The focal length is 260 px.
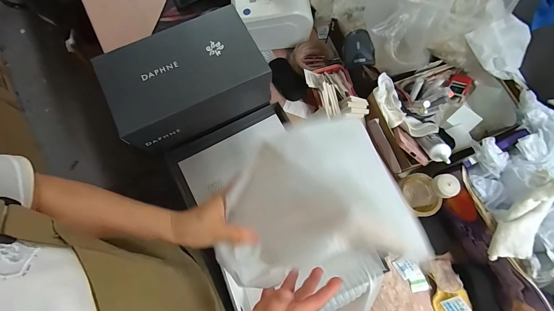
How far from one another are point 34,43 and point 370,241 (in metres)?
1.86

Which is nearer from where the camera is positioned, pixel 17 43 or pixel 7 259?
pixel 7 259

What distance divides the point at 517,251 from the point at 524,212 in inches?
2.66

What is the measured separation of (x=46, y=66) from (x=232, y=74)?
1434 millimetres

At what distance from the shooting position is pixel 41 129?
1326mm

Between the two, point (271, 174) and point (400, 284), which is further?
point (400, 284)

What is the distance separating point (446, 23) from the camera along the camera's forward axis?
52.8 centimetres

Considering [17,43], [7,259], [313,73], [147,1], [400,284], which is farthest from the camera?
[17,43]

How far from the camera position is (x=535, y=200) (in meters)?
0.42

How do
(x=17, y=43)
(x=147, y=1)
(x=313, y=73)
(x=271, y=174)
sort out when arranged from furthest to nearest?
(x=17, y=43) > (x=147, y=1) > (x=313, y=73) > (x=271, y=174)

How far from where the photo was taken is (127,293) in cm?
24.5

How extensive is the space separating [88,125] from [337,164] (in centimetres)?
149.8

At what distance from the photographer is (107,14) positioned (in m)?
0.91

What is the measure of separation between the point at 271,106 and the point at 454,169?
1.353 feet

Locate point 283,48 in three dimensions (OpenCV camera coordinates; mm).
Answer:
(18, -296, 720)

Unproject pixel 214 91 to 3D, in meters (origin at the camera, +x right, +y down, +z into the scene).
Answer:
(-0.117, -0.119, 0.490)

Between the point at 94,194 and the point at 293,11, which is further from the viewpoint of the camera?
the point at 293,11

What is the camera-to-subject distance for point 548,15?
0.51 m

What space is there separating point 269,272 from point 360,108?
400 mm

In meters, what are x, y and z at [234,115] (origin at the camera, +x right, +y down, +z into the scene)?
(-0.099, -0.093, 0.609)

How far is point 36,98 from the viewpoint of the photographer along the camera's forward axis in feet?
4.31

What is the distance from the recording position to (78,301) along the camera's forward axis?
213 mm

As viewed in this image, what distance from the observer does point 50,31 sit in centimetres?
128.9
